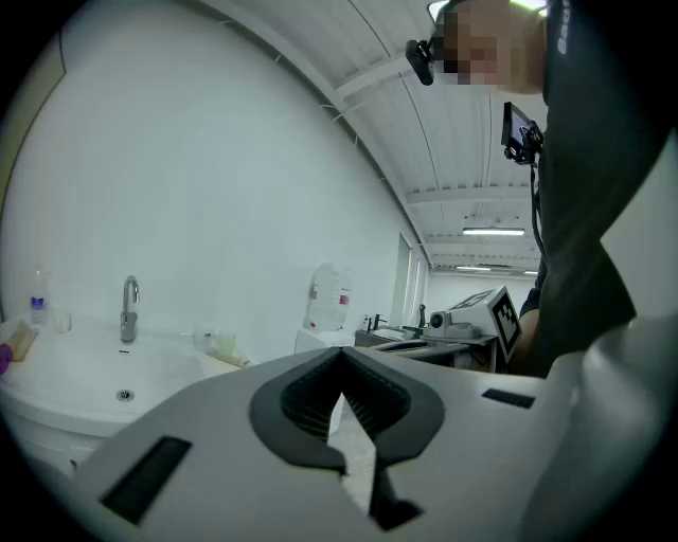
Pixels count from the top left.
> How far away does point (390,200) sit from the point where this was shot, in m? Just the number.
2.464
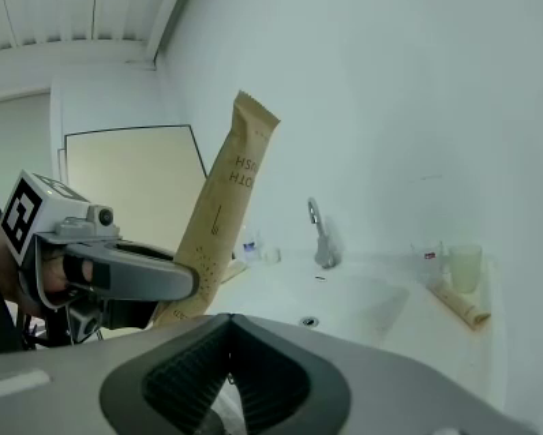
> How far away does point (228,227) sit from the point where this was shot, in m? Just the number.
0.137
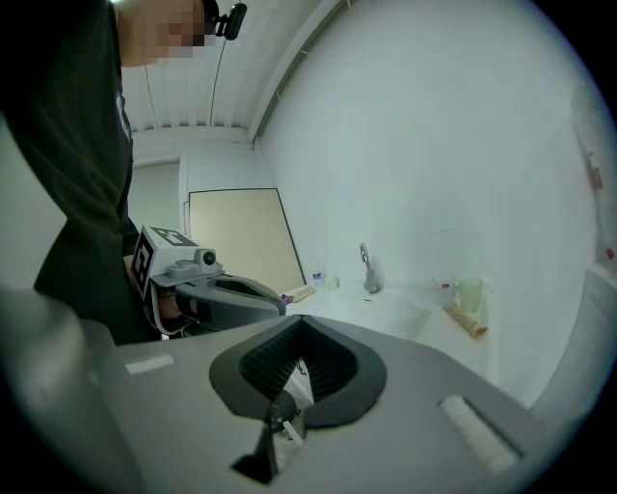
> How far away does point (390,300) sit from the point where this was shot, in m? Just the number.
0.561
